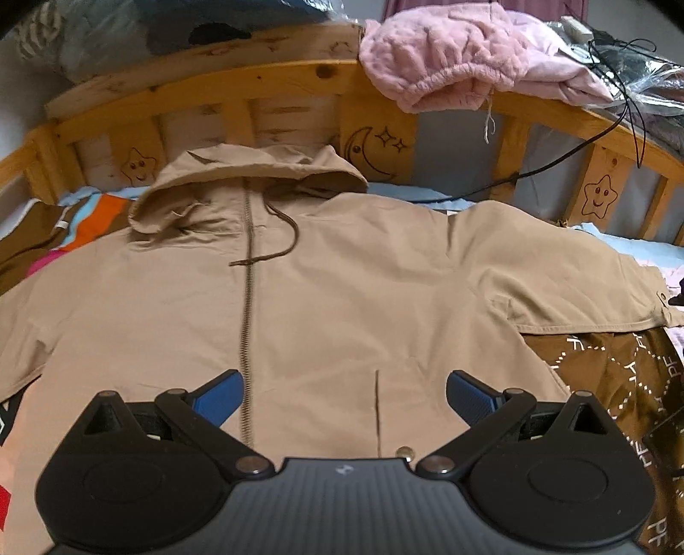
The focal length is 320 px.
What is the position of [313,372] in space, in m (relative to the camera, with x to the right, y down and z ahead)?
(-0.028, 0.070, 0.277)

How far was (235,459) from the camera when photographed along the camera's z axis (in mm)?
60

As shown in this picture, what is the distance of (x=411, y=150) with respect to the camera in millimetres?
462

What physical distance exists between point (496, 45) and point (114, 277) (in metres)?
0.577

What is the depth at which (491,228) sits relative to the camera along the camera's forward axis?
37.2 cm

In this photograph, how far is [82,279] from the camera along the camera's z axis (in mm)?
323

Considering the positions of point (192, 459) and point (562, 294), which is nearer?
point (192, 459)

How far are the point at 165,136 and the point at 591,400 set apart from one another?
656 mm

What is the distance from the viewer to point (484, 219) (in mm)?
385

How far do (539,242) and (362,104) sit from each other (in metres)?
0.322

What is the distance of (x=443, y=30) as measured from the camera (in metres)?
0.296

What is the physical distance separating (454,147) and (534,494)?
51.8 centimetres

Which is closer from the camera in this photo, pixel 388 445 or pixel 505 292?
pixel 388 445

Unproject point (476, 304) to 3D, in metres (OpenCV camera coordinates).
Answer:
(0.134, 0.011, 0.309)

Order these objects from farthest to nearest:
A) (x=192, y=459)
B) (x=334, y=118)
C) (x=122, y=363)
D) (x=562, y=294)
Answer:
1. (x=334, y=118)
2. (x=562, y=294)
3. (x=122, y=363)
4. (x=192, y=459)

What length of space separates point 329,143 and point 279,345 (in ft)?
1.170

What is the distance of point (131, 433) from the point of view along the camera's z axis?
60 mm

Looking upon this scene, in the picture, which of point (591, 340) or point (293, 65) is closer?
point (591, 340)

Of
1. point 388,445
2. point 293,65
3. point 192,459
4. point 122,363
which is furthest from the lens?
point 293,65

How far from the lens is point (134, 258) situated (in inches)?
14.17

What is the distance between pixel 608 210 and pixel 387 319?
56.4 centimetres

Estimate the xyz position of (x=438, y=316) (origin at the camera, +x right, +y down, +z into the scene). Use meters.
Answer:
(0.093, 0.023, 0.308)

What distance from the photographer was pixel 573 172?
1.484 feet
